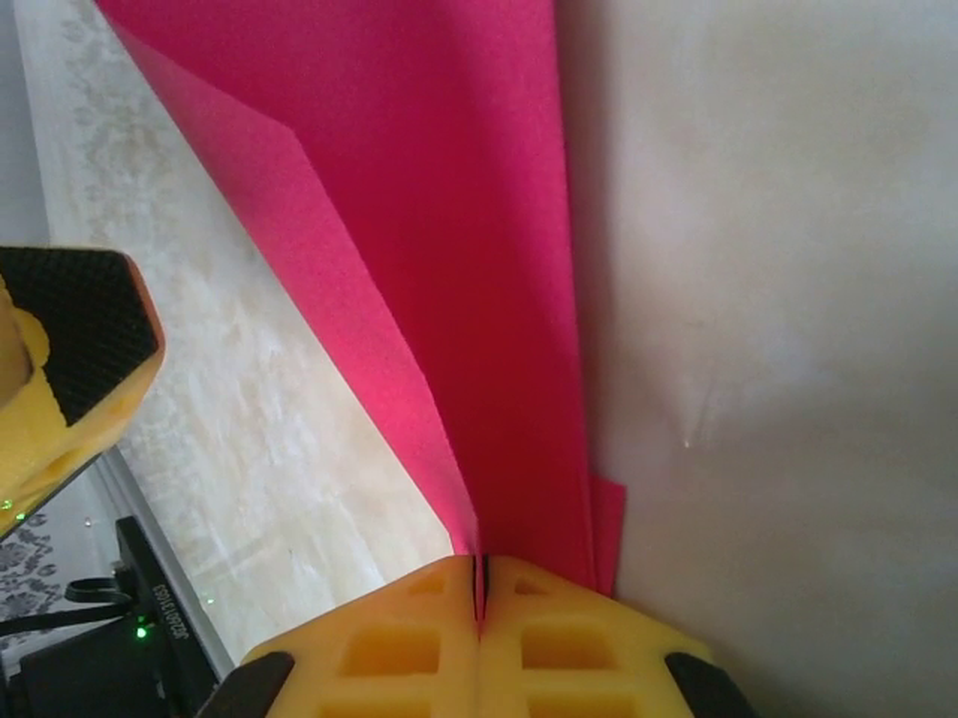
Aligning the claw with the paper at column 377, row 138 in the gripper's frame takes 0.014 meters to the left and 0.066 meters up.
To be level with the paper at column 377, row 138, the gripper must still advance 0.014 meters.
